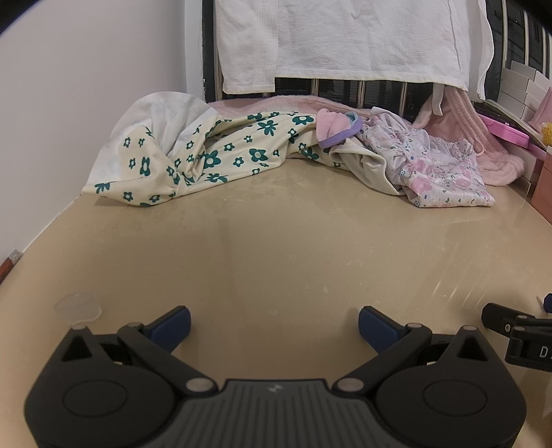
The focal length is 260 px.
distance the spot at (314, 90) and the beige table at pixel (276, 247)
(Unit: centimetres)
58.2 cm

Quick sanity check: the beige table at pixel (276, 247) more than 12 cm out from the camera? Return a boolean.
true

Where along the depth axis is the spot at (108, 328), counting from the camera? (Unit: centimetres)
13.9 cm

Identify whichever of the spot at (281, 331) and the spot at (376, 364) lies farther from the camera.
the spot at (281, 331)

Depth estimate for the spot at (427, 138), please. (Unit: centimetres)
44.8 cm

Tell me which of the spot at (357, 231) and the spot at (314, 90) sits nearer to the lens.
the spot at (357, 231)

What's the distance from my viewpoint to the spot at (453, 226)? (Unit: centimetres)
24.0 cm

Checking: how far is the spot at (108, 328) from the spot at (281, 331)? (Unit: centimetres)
11.5 cm

